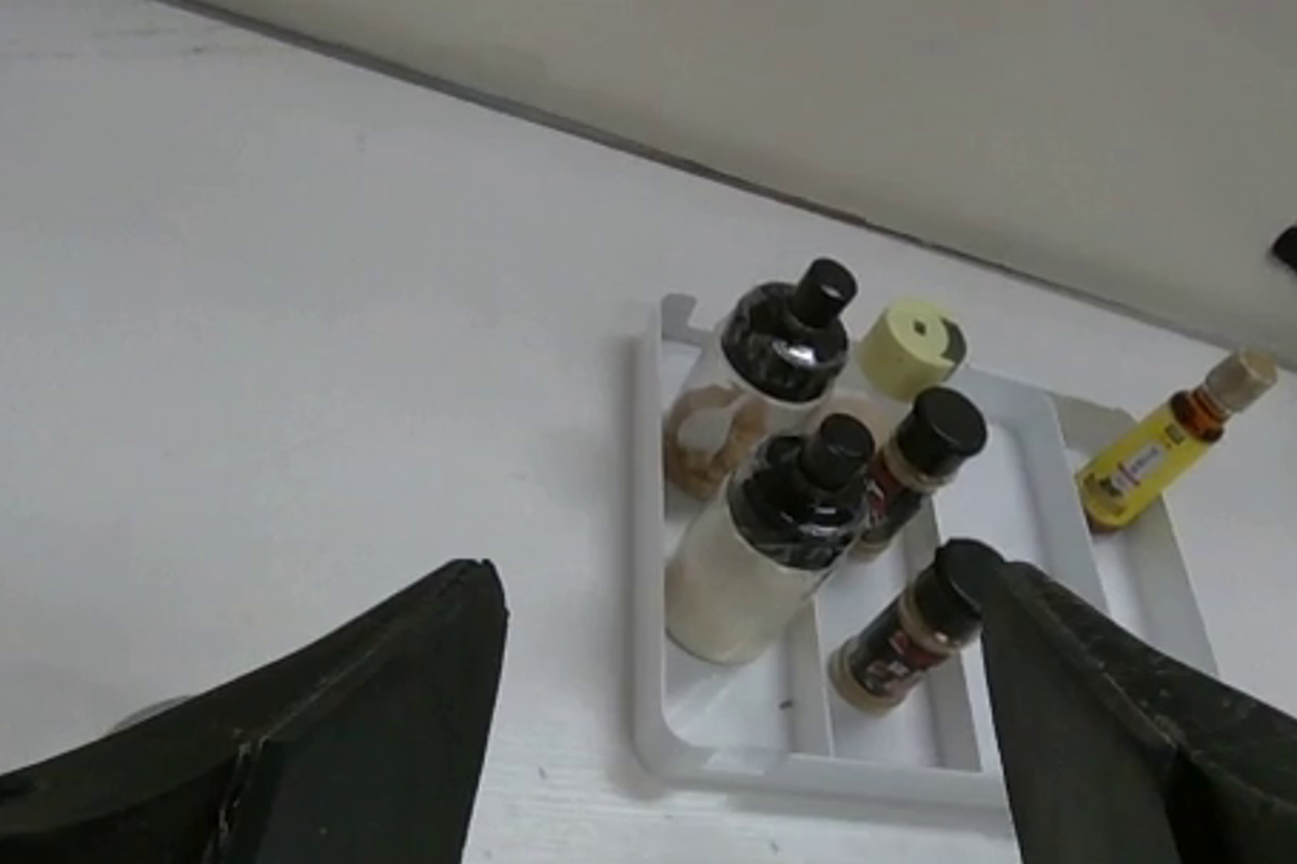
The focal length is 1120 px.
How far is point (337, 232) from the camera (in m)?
0.577
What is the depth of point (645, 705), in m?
0.477
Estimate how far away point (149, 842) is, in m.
0.067
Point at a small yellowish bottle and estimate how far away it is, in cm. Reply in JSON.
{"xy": [1184, 429], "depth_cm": 62.7}
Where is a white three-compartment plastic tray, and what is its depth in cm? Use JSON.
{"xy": [765, 728], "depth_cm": 51.5}
